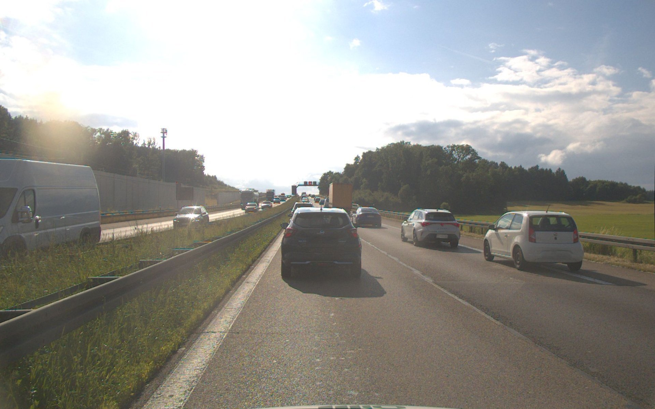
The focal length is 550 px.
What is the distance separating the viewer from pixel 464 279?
11904mm

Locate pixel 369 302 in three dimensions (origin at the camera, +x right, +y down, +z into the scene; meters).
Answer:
(0.60, 1.56, 8.88)

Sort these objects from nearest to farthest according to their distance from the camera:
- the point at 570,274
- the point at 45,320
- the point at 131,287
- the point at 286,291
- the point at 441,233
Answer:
1. the point at 45,320
2. the point at 131,287
3. the point at 286,291
4. the point at 570,274
5. the point at 441,233

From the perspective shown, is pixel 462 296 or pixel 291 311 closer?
pixel 291 311

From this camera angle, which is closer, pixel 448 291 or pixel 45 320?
pixel 45 320

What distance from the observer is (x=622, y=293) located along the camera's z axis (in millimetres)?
10139

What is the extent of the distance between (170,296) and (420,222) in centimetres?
1542

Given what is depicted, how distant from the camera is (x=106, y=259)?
351 inches

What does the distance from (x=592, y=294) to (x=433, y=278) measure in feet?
10.5

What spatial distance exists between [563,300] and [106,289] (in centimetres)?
726

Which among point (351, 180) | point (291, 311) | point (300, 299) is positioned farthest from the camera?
point (351, 180)

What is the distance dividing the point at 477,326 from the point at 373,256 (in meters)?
9.71

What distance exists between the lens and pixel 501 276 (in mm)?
12447

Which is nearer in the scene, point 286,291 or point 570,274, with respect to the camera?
point 286,291

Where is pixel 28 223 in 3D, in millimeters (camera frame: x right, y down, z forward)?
(-7495, 521, 13572)

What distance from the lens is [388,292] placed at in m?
9.94

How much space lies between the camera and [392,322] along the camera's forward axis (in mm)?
7338

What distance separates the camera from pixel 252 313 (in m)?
7.85

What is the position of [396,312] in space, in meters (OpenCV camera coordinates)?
(0.93, 1.56, 8.07)

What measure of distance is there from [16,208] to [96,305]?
10523 mm

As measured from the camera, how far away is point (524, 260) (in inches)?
554

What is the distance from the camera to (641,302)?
9164 millimetres

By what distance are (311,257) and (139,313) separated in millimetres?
5272
